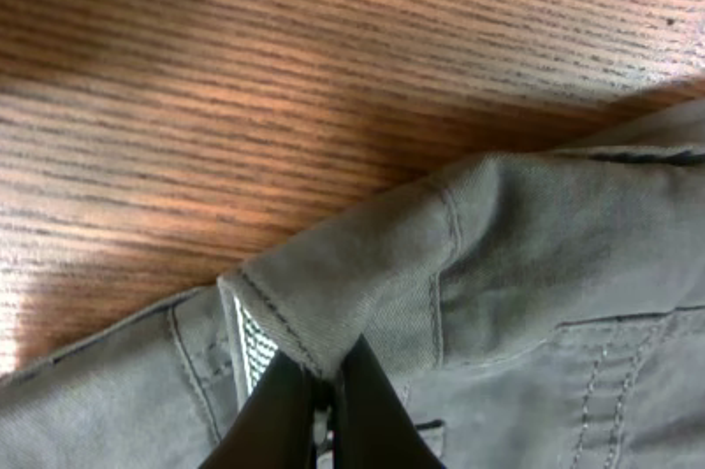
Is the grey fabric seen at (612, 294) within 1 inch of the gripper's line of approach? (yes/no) no
